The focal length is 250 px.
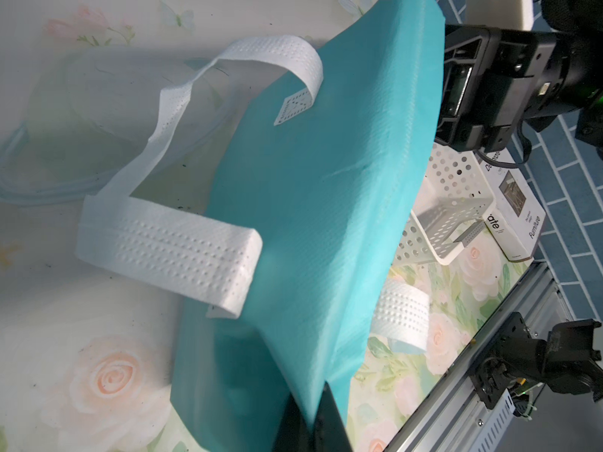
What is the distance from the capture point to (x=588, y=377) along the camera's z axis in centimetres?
32.2

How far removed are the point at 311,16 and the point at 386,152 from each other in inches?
19.12

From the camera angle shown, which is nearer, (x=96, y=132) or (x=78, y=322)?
(x=78, y=322)

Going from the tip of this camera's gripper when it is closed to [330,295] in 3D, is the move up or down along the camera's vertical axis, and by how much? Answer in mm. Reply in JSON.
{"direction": "up", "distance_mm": 37}

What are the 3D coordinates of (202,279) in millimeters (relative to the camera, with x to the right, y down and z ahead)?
(-31, 16, 79)

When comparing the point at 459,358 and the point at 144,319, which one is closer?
the point at 144,319

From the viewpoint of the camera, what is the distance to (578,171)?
536 mm

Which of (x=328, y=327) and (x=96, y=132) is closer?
(x=328, y=327)

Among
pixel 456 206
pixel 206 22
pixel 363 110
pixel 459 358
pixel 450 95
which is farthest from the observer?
pixel 456 206

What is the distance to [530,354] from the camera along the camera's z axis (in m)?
0.391

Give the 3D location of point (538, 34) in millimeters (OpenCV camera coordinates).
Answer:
(142, -107, 154)

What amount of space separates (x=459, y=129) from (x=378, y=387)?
0.308 meters

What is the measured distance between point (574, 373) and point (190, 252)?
1.731 feet

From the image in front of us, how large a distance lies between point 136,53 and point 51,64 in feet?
0.260

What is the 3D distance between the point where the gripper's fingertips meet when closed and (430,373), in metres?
0.380

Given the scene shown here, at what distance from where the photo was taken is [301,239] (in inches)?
3.44

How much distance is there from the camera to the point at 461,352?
41.8cm

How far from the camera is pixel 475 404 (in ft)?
1.299

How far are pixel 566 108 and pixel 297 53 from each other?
0.217m

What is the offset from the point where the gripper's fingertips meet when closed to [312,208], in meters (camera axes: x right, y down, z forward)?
(0.001, -0.062, 0.001)

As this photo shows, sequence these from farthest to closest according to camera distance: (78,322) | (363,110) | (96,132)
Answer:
(96,132)
(78,322)
(363,110)

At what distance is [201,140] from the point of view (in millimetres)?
317

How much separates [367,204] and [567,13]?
23.6cm

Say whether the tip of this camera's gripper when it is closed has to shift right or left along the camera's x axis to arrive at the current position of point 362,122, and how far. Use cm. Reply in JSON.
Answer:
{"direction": "right", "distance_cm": 2.0}

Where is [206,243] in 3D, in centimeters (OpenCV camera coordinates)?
(-3.0, 0.6, 8.3)

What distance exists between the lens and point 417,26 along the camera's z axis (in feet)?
0.368

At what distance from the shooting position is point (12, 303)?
0.696 ft
